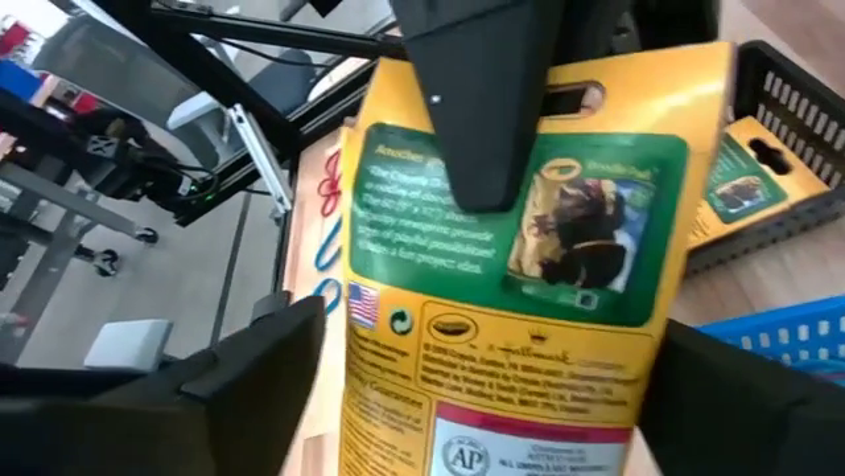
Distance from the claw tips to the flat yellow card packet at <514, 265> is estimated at 4 centimetres.
